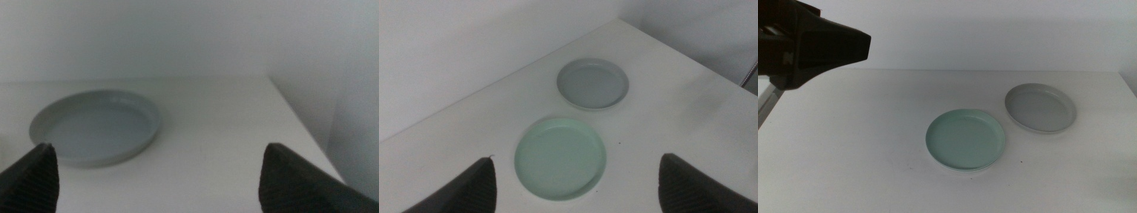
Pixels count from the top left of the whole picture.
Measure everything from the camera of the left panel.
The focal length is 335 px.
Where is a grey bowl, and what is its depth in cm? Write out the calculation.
Location: (96, 126)
Edge pixels: (29, 129), (159, 129)
Span in pixels = 159 - 29 = 130 px
Physical span ≈ 18.4 cm
Distance from the camera = focal length * physical span / span in pixels = 335 * 18.4 / 130 = 47.4 cm
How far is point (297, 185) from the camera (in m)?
0.093
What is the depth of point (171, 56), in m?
0.649
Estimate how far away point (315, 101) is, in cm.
67.5
